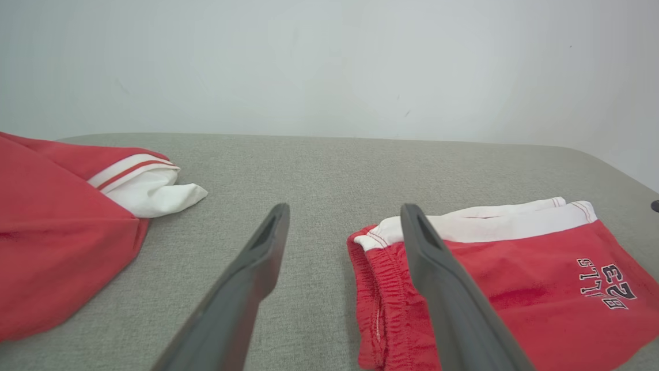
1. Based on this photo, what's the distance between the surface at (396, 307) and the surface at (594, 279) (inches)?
8.0 in.
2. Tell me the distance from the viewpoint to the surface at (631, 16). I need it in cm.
60.0 cm.
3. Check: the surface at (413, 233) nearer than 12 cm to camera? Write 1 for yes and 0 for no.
1
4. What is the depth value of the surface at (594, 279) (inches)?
9.2 in.
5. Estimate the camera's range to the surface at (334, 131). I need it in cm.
63.0 cm.
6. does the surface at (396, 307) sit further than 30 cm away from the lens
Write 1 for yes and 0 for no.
0
